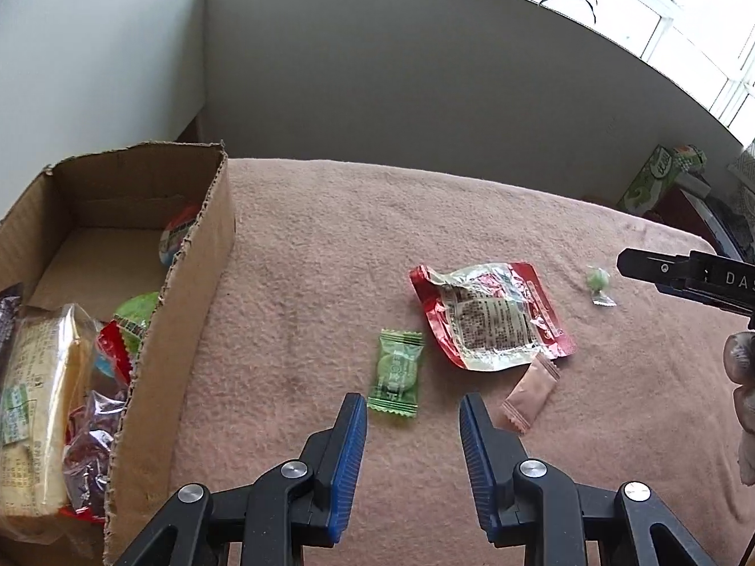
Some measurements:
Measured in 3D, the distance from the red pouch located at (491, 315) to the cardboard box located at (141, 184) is twenty-four centimetres.
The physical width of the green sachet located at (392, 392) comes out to two centimetres.
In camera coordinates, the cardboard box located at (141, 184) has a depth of sixteen centimetres.
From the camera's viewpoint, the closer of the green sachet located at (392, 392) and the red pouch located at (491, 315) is the green sachet.
